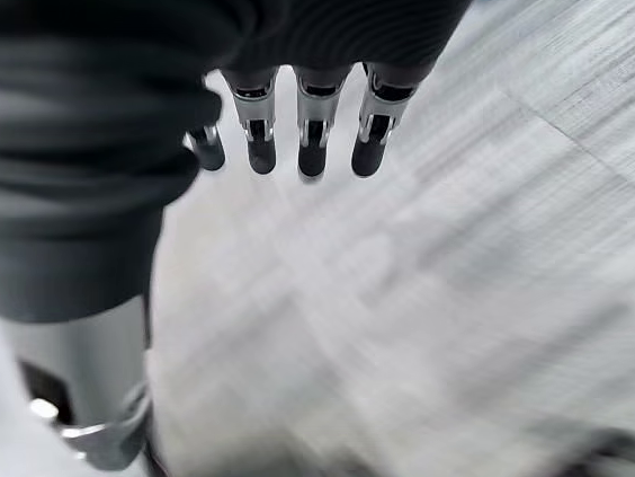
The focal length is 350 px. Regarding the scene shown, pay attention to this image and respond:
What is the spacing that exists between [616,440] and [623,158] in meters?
0.411

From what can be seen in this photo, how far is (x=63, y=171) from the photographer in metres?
0.052

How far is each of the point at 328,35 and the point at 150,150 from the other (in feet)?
0.144

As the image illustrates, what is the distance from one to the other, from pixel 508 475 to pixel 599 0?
0.819m

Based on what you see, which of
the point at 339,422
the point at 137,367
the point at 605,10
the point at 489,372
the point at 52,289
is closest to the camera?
the point at 52,289

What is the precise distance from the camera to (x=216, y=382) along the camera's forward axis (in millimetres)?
742

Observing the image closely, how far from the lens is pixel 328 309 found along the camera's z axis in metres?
0.697

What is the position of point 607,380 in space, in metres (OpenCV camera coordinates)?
(0.390, 0.192, 0.507)

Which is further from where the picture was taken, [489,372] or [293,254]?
[293,254]

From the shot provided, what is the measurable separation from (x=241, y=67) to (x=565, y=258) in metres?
0.634

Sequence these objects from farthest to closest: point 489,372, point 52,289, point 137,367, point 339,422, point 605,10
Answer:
point 605,10
point 339,422
point 489,372
point 137,367
point 52,289

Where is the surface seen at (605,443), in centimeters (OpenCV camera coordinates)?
(37.3, 26.8, 48.2)

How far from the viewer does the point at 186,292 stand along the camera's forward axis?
33.95 inches

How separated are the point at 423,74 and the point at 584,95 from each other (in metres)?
0.712

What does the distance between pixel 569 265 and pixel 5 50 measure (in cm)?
68.0

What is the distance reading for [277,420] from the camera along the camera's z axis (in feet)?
2.174

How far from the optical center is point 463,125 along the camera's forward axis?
28.34 inches

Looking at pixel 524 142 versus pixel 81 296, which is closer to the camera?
pixel 81 296

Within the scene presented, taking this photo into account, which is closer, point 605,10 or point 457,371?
point 457,371

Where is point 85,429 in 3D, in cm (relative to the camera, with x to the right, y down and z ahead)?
(-6.2, 5.1, 8.8)

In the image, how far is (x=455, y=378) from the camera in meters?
0.574

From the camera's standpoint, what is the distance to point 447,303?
0.619m

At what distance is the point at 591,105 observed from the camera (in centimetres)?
64.3
